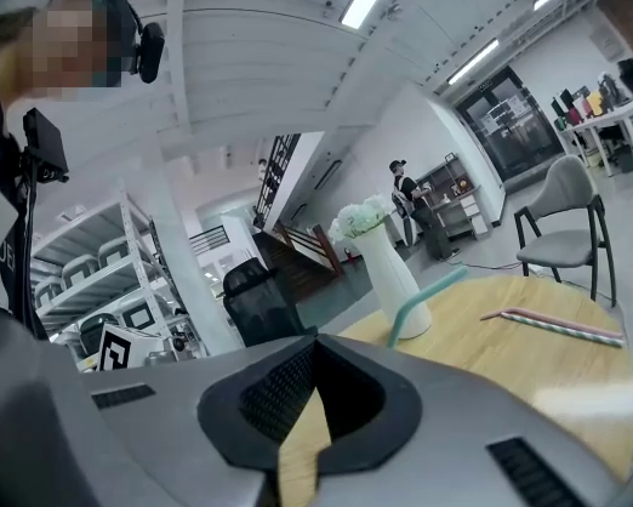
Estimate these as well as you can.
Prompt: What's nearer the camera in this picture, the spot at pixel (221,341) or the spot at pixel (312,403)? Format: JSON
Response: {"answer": "spot at pixel (312,403)"}

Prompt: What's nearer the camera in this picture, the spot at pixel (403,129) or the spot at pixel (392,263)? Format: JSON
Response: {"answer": "spot at pixel (392,263)"}

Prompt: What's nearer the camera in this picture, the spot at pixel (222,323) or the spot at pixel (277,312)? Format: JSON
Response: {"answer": "spot at pixel (277,312)"}

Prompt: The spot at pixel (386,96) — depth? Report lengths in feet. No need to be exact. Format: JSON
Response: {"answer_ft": 8}

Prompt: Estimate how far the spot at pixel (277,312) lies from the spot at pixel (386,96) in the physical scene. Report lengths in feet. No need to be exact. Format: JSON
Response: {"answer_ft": 13}

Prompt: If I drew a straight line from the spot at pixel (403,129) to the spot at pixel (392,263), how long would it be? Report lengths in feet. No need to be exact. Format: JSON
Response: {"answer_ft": 12}

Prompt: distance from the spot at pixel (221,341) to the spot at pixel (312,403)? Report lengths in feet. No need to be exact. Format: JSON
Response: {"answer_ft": 4}

